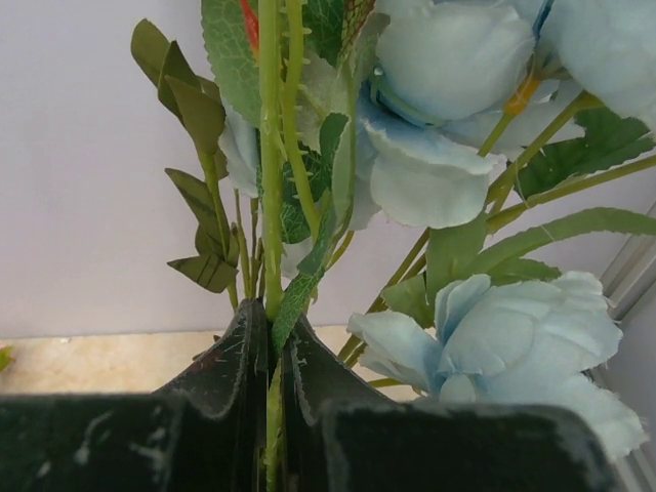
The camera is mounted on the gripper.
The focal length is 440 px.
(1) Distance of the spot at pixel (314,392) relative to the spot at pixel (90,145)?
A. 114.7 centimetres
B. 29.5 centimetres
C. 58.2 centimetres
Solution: B. 29.5 centimetres
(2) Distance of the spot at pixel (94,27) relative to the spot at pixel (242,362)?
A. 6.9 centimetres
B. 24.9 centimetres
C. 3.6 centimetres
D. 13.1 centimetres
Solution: B. 24.9 centimetres
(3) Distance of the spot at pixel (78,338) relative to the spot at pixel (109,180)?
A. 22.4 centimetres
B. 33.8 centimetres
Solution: A. 22.4 centimetres
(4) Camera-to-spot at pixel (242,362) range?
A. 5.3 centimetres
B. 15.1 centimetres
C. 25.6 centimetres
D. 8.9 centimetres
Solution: D. 8.9 centimetres
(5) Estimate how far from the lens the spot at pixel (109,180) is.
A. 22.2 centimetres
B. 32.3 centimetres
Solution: B. 32.3 centimetres
